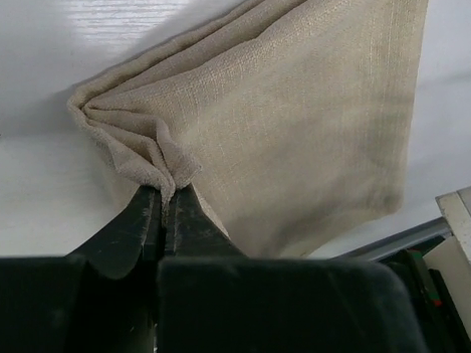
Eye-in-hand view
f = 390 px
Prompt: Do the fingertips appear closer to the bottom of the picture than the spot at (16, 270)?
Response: no

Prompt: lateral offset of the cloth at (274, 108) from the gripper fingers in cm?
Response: 5.2 cm to the right

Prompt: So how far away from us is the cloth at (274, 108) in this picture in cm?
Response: approx. 20.2 cm

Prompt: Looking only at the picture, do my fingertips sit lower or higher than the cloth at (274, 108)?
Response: lower

